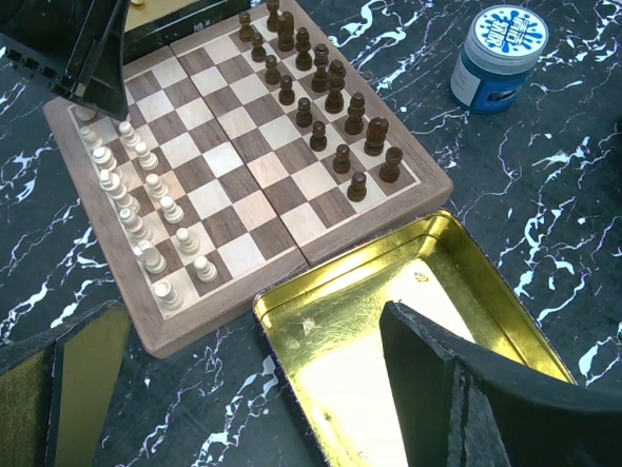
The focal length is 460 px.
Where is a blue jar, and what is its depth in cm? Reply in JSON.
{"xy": [505, 42], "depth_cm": 38.5}
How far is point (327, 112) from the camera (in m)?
0.425
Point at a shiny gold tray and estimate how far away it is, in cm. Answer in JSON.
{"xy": [424, 268], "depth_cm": 37.9}
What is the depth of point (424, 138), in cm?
43.6
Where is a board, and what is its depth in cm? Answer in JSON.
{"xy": [256, 189], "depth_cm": 39.7}
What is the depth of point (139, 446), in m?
0.347
